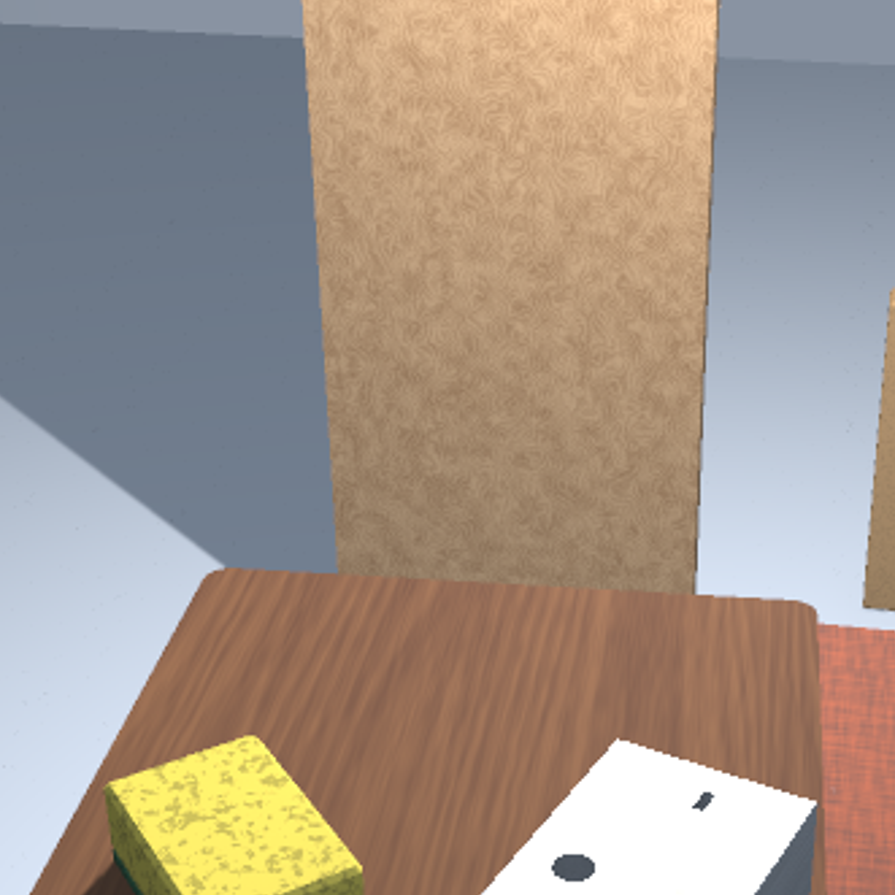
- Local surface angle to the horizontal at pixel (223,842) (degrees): 0 degrees
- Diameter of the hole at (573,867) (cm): 1.4 cm
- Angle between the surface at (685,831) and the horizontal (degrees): 0 degrees
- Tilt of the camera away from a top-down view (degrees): 63 degrees
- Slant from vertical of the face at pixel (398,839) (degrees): 90 degrees
